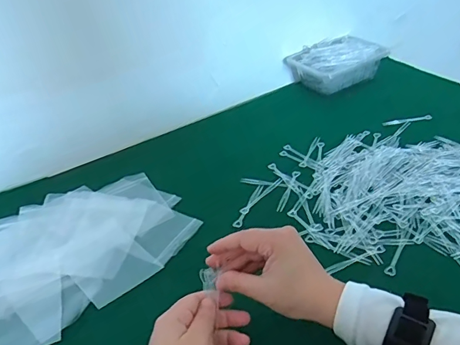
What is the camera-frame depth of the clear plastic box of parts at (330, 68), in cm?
85.3
